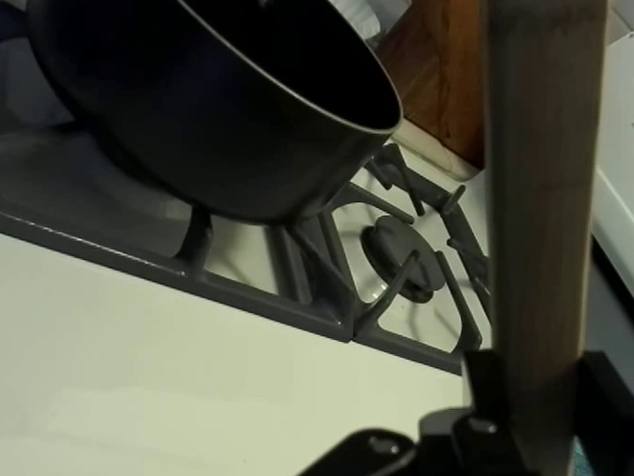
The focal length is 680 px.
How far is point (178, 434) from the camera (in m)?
0.29
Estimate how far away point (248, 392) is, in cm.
33.8
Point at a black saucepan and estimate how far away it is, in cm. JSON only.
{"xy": [223, 83], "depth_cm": 29.3}
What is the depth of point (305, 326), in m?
0.40
